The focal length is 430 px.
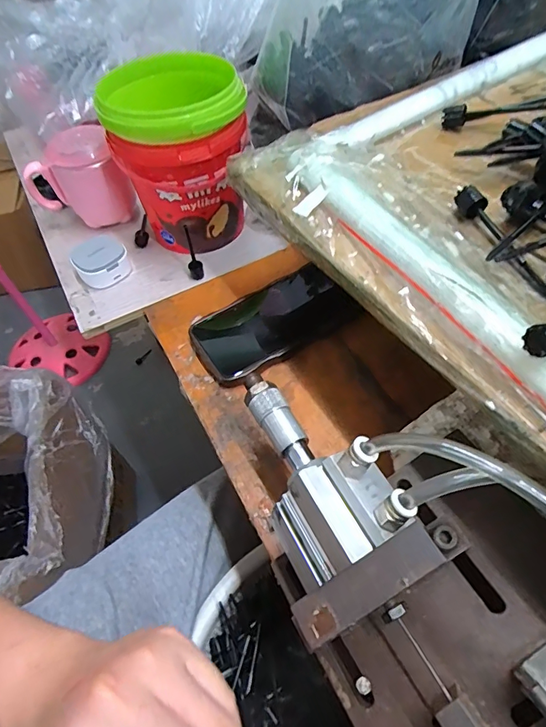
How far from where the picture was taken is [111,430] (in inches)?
46.30

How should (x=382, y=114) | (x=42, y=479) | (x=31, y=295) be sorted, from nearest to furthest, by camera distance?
(x=382, y=114)
(x=42, y=479)
(x=31, y=295)

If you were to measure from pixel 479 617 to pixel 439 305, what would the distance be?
0.165 meters

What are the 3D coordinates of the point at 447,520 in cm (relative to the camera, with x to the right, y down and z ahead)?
(9.5, 8.5, 23.2)

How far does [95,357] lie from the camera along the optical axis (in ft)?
4.312

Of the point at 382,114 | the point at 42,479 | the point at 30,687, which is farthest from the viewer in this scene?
the point at 42,479

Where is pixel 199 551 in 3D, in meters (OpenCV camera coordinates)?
(-0.076, 0.196, 0.445)

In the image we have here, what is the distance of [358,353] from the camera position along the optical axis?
1.247ft

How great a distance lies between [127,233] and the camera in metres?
0.516

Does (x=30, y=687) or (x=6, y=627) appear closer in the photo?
(x=30, y=687)

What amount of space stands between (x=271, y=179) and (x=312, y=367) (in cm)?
15.6

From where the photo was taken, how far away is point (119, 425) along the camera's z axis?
118.1 centimetres

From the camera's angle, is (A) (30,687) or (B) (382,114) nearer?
(A) (30,687)

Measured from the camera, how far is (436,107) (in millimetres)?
341

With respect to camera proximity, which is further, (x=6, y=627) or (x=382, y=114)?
(x=382, y=114)

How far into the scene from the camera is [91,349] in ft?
4.287

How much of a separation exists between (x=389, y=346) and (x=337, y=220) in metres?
0.137

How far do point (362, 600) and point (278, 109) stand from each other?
16.97 inches

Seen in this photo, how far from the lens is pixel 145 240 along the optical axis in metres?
0.494

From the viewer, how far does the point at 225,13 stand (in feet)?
1.501

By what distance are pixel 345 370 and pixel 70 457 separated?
0.480m

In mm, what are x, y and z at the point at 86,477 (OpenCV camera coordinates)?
(-282, 172, 646)

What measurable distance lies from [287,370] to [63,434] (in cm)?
46.9
